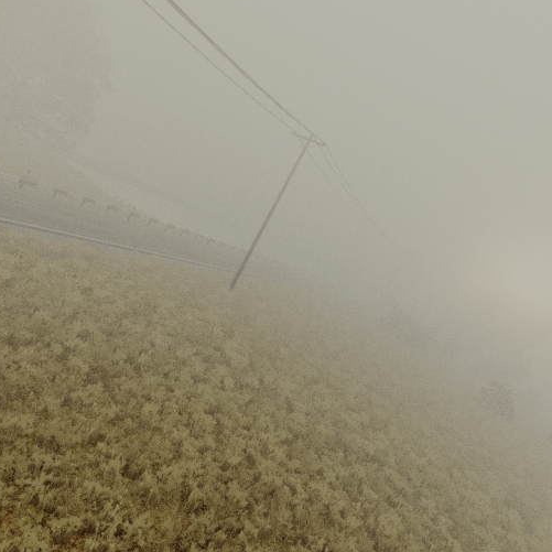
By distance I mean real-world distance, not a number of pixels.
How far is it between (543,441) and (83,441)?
113 ft

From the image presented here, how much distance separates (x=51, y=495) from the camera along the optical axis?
251 inches

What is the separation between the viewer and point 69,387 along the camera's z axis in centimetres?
917

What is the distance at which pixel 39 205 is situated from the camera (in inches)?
866

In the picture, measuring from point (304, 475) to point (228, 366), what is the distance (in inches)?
236

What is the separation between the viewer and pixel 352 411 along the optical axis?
52.6 ft

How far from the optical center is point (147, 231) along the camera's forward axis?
1176 inches

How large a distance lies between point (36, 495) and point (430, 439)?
636 inches

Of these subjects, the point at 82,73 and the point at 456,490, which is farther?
the point at 82,73

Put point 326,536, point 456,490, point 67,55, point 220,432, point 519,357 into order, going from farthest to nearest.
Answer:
point 519,357, point 67,55, point 456,490, point 220,432, point 326,536

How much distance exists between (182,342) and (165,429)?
569cm

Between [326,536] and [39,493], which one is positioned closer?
[39,493]

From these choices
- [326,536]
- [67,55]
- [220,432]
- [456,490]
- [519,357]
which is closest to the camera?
[326,536]

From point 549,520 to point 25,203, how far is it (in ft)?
99.9

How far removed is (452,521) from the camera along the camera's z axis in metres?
11.1

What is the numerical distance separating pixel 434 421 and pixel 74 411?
59.5 feet
